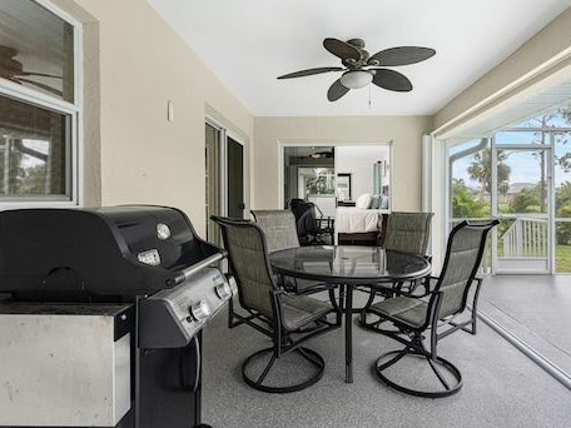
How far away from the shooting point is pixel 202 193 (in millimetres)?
3119

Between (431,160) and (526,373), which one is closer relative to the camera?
(526,373)

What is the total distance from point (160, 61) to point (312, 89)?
1883mm

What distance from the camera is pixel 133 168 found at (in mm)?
2024

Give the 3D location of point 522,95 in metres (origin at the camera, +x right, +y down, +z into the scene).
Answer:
(2.24, -1.12, 2.51)

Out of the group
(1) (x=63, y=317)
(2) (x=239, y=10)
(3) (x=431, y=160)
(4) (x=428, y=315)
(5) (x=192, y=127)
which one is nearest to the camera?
(1) (x=63, y=317)

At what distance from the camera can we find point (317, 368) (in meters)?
2.13

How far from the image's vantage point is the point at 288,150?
204 inches

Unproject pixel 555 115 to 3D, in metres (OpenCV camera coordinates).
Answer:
(4.34, -1.58, 4.22)

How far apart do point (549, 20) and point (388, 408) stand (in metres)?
2.87

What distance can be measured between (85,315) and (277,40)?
2414 mm

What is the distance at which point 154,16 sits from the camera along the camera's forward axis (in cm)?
220

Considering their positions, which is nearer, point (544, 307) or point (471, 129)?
point (544, 307)

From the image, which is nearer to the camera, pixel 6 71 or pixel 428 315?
pixel 6 71

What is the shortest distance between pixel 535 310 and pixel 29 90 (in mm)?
4366

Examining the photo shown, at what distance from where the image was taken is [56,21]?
5.35ft

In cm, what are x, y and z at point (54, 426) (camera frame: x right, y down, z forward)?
(-63, 59, 96)

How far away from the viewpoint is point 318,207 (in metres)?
5.58

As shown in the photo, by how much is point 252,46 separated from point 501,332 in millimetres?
3351

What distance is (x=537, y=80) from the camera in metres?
2.22

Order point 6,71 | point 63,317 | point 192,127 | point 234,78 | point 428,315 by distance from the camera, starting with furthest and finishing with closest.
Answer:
point 234,78 → point 192,127 → point 428,315 → point 6,71 → point 63,317

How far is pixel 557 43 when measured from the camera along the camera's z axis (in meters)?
1.87

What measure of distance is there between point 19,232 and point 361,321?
7.86 ft
